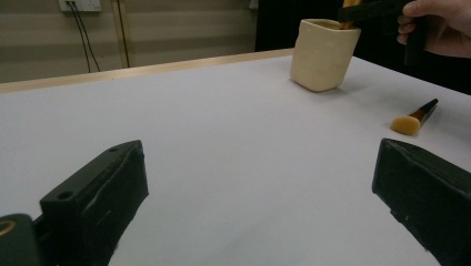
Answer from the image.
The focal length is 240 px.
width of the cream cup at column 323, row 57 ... 3.9 inches.
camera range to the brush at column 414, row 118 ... 13.4 inches.
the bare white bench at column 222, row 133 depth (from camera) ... 12.0 inches.
